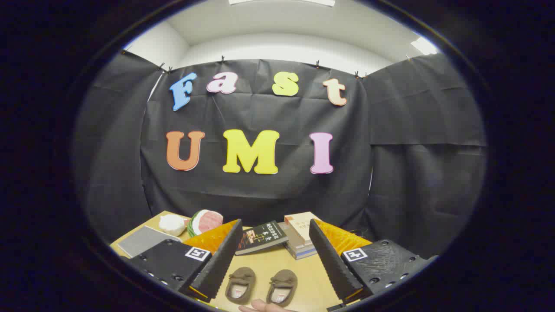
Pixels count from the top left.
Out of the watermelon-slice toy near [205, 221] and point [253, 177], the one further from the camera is point [253, 177].
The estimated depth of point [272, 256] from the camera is 46 cm.
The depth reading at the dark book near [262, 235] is 53 cm.
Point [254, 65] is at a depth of 91 cm.
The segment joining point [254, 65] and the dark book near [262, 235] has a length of 137 cm.
